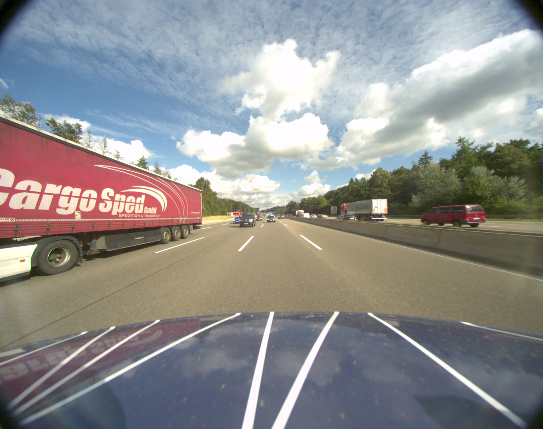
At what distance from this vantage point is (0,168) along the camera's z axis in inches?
172

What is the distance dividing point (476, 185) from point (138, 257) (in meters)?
48.6

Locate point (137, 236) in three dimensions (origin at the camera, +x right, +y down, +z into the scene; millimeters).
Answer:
(-6323, 926, 8931)

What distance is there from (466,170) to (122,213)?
65622mm

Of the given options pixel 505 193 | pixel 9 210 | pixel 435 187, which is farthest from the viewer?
pixel 435 187

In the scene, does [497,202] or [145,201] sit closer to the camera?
[145,201]

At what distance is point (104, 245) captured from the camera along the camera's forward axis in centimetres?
735

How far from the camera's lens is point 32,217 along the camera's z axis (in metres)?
4.95

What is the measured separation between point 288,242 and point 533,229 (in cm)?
1875

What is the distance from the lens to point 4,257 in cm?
444

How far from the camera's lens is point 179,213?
42.0ft

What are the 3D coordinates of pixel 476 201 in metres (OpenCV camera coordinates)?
(35.17, -2.55, 32.90)

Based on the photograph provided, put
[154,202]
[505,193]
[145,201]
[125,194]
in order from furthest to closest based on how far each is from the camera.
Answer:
1. [505,193]
2. [154,202]
3. [145,201]
4. [125,194]

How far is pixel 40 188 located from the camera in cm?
514

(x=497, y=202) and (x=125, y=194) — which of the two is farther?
(x=497, y=202)

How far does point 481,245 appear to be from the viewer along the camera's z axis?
5.95 m

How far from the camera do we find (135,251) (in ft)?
31.6

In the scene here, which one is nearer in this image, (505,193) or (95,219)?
(95,219)

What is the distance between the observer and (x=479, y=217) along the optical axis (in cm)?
1473

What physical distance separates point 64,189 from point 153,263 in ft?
11.2

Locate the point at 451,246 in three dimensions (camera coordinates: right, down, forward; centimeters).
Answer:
(646, 109, 689)

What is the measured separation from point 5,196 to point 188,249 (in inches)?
244

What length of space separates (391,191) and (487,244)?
64.3 metres
